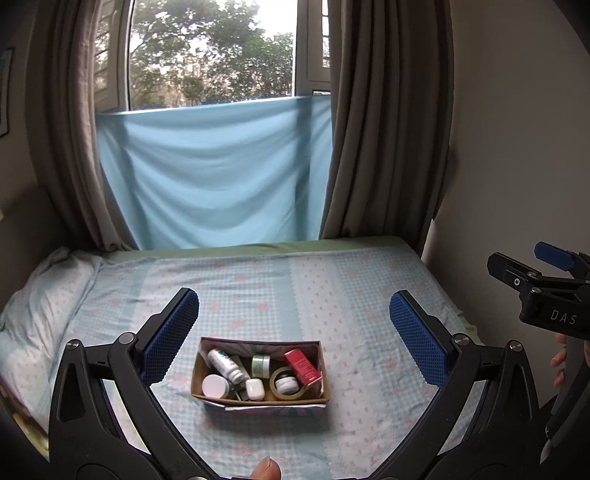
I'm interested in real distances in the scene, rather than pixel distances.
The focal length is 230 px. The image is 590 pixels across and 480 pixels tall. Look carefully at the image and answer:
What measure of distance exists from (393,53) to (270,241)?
1.129 meters

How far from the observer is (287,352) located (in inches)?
20.35

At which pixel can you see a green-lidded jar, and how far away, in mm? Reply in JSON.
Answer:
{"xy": [261, 364], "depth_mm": 497}

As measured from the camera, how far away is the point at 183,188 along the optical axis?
105.1 centimetres

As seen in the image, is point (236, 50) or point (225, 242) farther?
point (225, 242)

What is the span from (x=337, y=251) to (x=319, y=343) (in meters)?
0.496

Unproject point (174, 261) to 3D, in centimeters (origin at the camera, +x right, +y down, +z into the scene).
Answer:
(-52.4, 15.2, 88.0)

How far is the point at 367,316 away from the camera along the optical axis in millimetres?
694

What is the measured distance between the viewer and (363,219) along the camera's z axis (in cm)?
108.4

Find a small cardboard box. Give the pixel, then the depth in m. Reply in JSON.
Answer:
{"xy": [207, 366], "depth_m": 0.497}

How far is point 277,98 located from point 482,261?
1.149 m

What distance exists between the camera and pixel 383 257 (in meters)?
0.935

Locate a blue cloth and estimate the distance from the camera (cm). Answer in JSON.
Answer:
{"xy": [214, 174], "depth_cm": 104.2}

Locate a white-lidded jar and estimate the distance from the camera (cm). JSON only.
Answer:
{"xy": [215, 385], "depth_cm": 43.2}

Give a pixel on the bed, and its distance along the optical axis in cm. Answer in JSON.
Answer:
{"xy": [332, 295], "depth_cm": 77.5}

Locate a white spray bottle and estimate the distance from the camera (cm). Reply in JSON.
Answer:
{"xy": [225, 364], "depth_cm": 48.3}

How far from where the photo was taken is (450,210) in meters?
0.903

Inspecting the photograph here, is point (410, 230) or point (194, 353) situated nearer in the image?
point (194, 353)

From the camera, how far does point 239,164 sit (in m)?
1.040

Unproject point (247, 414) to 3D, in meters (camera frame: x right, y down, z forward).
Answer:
(-0.122, 0.477, 0.419)

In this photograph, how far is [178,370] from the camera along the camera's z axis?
50.2 centimetres

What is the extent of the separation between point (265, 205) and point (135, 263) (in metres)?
0.715
